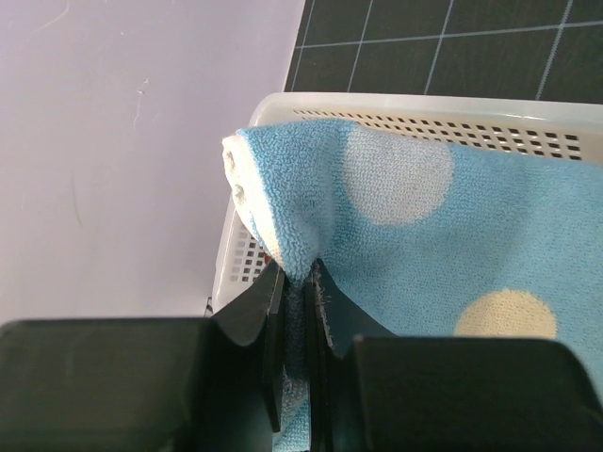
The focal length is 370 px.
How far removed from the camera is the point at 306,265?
12.5 centimetres

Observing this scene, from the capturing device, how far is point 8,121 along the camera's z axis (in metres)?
0.385

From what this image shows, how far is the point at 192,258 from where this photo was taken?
0.581 meters

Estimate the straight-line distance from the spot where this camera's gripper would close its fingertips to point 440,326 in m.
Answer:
0.074

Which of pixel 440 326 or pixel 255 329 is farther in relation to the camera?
pixel 440 326

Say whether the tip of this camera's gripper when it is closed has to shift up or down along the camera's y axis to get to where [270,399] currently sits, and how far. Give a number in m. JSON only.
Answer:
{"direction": "down", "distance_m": 0.020}

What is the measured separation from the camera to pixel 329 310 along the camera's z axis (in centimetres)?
9.2

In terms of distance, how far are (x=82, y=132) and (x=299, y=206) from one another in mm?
415

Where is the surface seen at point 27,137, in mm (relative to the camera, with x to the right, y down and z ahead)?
(-301, -97, 399)

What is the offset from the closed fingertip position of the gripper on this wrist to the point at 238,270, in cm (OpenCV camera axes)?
(-7.3, 3.5, 28.6)

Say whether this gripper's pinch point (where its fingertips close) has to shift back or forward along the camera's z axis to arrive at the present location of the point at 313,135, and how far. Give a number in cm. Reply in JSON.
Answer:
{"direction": "back", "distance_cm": 1.8}

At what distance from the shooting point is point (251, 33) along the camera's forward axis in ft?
1.746

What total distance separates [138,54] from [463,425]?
0.520 meters

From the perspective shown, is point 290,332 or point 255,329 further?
point 290,332

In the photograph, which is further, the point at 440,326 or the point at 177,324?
the point at 440,326

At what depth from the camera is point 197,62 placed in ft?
1.625

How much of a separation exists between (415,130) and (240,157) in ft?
0.684

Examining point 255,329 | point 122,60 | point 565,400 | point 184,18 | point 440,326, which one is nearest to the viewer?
point 565,400

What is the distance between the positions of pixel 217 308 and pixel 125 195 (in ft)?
0.652

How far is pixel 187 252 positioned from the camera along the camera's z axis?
57.2 centimetres

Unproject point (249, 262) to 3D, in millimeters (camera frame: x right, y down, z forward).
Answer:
(-64, 44, 443)

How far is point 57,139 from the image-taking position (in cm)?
41.8

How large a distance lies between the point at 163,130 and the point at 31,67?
0.152 meters

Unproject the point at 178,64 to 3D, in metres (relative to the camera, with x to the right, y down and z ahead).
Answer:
(-0.163, -0.211, 0.481)

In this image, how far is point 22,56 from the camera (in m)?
0.377

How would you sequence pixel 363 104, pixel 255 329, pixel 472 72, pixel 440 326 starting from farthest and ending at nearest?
1. pixel 472 72
2. pixel 363 104
3. pixel 440 326
4. pixel 255 329

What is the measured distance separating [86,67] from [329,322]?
1.521 ft
